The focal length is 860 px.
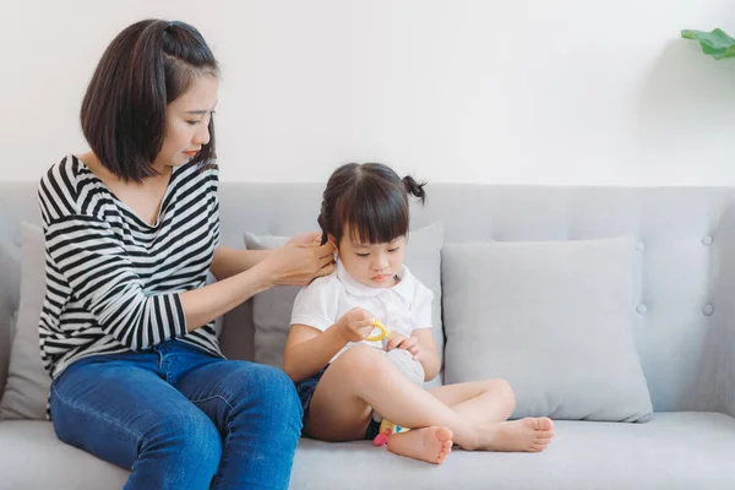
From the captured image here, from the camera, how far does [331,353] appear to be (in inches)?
65.4

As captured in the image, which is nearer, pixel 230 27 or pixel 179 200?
pixel 179 200

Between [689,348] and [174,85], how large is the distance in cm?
134

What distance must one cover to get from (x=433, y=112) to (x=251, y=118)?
50 cm

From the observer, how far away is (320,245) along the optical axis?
70.4 inches

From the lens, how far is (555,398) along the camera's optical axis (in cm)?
190

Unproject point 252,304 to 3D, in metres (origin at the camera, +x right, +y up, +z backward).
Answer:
(-0.27, -0.14, -2.03)

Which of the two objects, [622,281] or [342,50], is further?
[342,50]

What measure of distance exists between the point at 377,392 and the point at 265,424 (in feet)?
0.74

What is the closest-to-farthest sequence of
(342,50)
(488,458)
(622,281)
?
1. (488,458)
2. (622,281)
3. (342,50)

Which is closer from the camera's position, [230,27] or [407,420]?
[407,420]

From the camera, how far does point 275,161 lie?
237 cm

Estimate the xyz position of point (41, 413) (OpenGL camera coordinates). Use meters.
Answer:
(-0.70, -0.36, -1.85)

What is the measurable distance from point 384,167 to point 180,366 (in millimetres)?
573

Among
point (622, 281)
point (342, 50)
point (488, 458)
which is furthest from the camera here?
point (342, 50)

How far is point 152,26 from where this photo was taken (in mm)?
1609

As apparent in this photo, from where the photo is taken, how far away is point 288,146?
2.36 metres

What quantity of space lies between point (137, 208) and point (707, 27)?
5.43 ft

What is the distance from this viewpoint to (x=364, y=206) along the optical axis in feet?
5.51

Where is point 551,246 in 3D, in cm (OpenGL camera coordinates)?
(43, 0, -202)

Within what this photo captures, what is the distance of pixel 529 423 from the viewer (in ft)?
5.28

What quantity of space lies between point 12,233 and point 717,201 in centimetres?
173

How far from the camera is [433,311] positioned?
6.55 feet
